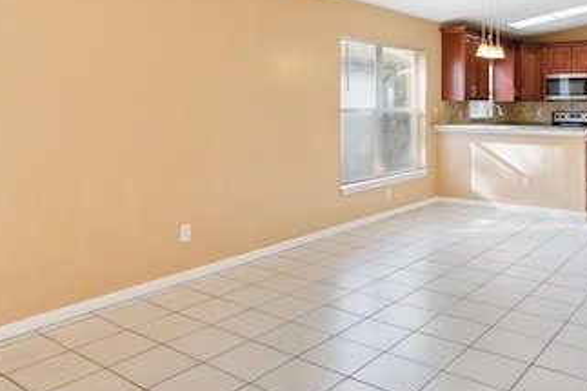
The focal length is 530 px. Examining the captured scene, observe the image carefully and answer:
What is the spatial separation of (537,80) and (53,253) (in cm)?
748

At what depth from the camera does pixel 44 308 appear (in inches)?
133

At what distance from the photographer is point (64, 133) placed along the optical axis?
3303 millimetres

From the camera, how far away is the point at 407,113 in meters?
6.51

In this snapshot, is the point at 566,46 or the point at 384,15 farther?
the point at 566,46

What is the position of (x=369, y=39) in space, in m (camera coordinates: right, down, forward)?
(0.85, -1.72, 5.57)

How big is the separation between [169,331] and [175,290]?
2.30 ft

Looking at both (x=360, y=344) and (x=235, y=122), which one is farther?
(x=235, y=122)

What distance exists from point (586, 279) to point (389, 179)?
2584mm

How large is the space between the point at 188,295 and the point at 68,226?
36.2 inches

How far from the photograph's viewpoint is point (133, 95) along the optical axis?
11.8 ft

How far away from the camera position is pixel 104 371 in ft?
9.26

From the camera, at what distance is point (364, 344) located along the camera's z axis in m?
3.00

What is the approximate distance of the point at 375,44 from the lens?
5693 millimetres

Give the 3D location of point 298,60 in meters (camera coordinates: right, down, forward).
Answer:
(0.06, -1.25, 4.76)

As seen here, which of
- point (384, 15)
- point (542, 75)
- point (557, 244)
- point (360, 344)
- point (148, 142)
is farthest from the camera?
point (542, 75)

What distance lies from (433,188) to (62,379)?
5.24 meters

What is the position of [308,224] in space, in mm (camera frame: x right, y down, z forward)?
(157, 253, 5099)

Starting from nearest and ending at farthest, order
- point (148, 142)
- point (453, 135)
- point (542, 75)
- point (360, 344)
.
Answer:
point (360, 344) < point (148, 142) < point (453, 135) < point (542, 75)

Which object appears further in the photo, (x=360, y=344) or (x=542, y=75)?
(x=542, y=75)

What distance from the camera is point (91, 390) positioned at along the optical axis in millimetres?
2660

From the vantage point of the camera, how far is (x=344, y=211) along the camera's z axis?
553cm

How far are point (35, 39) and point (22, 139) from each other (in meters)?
0.58
